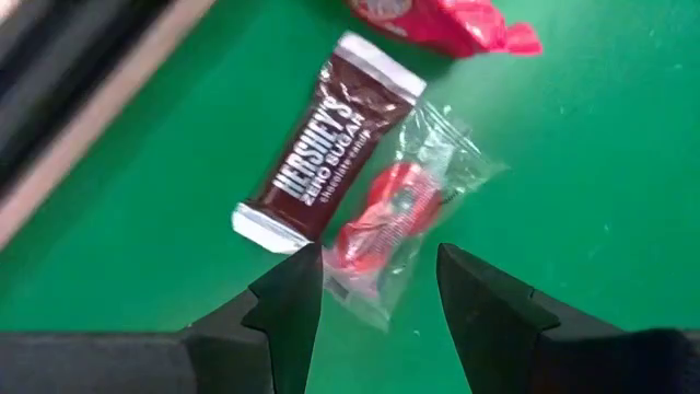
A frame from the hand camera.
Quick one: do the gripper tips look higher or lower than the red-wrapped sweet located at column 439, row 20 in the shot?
The gripper tips are lower in the shot.

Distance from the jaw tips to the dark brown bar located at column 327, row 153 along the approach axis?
Around 1.6 cm to go.

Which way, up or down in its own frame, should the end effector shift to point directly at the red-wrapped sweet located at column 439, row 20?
Go up.

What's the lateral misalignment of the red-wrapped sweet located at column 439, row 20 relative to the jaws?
Looks like 1.5 cm right.

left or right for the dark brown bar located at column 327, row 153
left

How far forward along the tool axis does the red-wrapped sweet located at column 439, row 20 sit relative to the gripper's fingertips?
That'd be 1.9 cm.

